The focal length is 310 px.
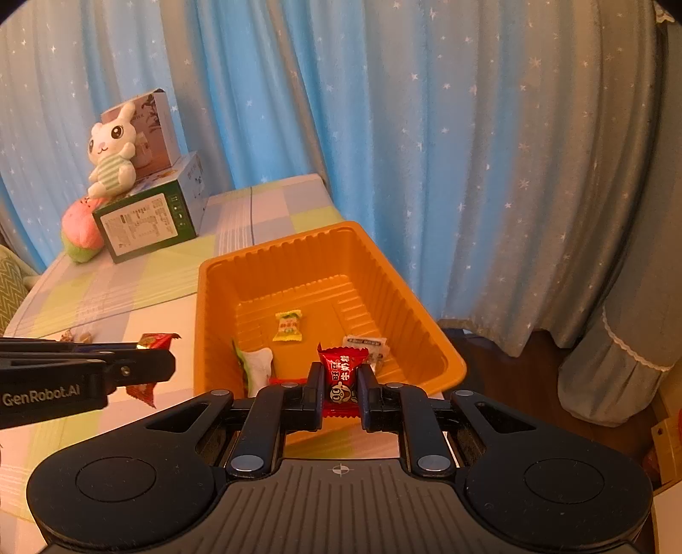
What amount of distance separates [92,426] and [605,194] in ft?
4.453

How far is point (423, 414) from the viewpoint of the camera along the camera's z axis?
0.256ft

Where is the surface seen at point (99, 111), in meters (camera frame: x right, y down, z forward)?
(-0.757, -0.581, 0.671)

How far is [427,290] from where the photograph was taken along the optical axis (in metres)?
1.102

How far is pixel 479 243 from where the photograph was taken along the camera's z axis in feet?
3.197

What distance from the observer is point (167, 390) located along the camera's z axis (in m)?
0.323

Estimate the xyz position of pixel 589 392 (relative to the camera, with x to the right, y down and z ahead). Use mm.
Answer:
(904, 353, 857)

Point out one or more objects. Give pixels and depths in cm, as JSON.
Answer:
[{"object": "small red wrapped candy", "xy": [342, 375], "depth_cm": 13.5}]

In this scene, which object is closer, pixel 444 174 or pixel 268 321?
pixel 268 321

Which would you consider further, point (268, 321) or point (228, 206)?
point (228, 206)

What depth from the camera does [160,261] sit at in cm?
53.6

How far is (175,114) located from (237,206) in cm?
33.5

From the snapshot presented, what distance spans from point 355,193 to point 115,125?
0.661 metres

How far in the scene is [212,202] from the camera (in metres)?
0.722

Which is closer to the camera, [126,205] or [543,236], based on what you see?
[126,205]

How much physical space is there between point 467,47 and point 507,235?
597 mm

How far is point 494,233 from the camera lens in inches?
37.04

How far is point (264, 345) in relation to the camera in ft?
1.195
